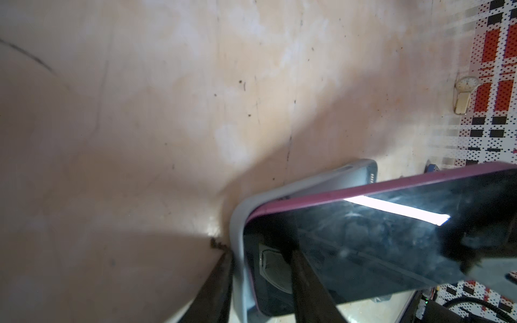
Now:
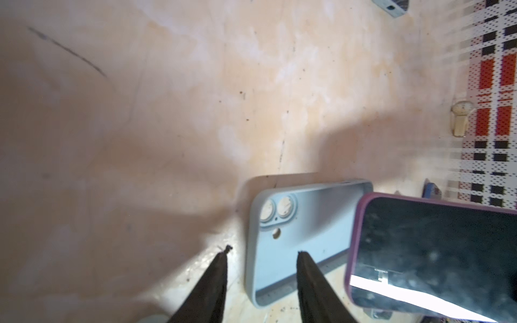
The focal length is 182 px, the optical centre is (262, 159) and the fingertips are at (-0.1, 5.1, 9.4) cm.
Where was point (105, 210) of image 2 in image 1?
[78, 246]
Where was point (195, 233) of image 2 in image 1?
[196, 254]
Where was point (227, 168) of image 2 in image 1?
[228, 176]
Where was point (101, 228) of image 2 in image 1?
[75, 270]
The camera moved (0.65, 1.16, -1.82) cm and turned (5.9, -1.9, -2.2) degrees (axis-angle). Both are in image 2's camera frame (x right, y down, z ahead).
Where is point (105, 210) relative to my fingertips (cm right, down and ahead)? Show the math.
Same point in image 1: (78, 246)
Lens distortion: small
With the camera's turn undone = (78, 246) rotated by (-5.9, 1.9, 2.2) degrees = (77, 259)
Shift in y = 259 - 210 = 49 px
Pixels from centre = 259 - 159 = 100 px
Depth = (focal length * move down - pixels from centre * move ahead) / shift = (182 * 1.16 - 100 * (-1.82)) / 49 = (211.12 - (-182)) / 49 = 393.12 / 49 = 8.0 cm
Right of the camera = (x - centre x) * depth / focal length = (105 - 262) * 8.0 / 182 = -6.9 cm
Down from the camera = (y - centre y) * depth / focal length = (210 - 159) * 8.0 / 182 = 2.2 cm
Offset = (right, down, depth) - fingertips = (-6.9, 2.2, 8.0) - (-0.1, 5.1, 9.4) = (-6.8, -2.9, -1.4) cm
Is that point where the fingertips would close? no
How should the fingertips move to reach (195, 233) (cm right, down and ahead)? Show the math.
Same point in image 1: (196, 254)
Lens distortion: small
With the camera's turn undone = (196, 254) rotated by (-5.9, 1.9, 2.2) degrees = (195, 275)
Shift in y = 275 - 233 = 42 px
Pixels from centre = 275 - 159 = 116 px
Depth = (focal length * move down - pixels from centre * move ahead) / shift = (182 * 1.16 - 116 * (-1.82)) / 42 = (211.12 - (-211.12)) / 42 = 422.24 / 42 = 10.1 cm
Right of the camera: about -3.7 cm
Down from the camera: about 3.8 cm
Offset = (right, down, depth) - fingertips = (-3.7, 3.8, 10.1) - (-0.1, 5.1, 9.4) = (-3.6, -1.3, 0.7) cm
Is that point where the fingertips would close? maybe
